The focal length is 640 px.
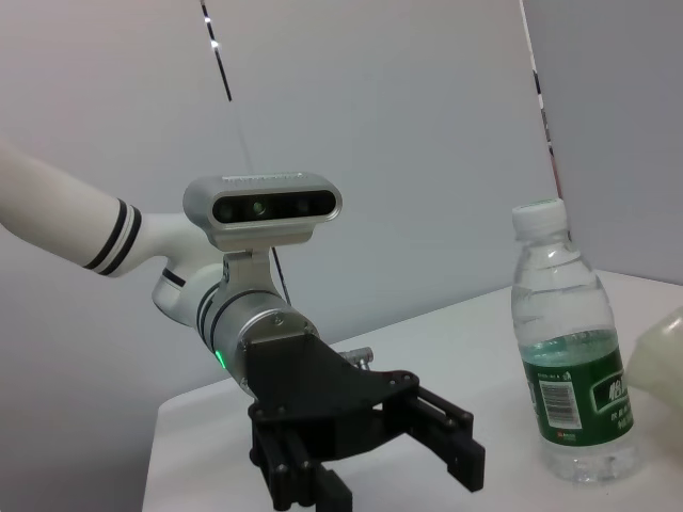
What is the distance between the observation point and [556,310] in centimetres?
39.1

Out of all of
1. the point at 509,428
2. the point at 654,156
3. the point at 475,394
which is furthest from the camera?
the point at 654,156

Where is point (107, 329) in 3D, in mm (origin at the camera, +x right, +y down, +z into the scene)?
(-296, 87, 796)

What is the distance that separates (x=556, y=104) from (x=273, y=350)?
0.62 m

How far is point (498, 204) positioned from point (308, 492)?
0.67 meters

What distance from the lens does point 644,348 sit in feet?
1.51

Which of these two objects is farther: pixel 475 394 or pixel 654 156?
pixel 654 156

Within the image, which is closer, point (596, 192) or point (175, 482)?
point (175, 482)

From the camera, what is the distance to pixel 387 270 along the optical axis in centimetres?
87.3

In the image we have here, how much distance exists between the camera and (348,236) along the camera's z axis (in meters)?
0.86

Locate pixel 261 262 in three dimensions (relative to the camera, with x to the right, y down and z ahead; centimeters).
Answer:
(-5.6, 0.3, 41.7)

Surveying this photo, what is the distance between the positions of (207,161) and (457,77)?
1.118 ft

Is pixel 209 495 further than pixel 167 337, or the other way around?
pixel 167 337

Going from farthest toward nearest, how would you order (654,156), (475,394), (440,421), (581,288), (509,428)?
(654,156)
(475,394)
(509,428)
(581,288)
(440,421)

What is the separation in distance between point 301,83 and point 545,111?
0.33 meters

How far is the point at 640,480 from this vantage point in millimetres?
403

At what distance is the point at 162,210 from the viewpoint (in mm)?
801

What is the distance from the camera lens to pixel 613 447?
0.40 meters

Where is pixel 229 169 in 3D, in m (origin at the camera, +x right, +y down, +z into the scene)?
(-0.149, -0.112, 0.813)

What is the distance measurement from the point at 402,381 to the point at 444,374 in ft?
1.07

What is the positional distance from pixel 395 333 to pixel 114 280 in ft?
1.16

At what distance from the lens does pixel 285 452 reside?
11.67 inches

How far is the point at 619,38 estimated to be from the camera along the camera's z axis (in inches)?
27.74
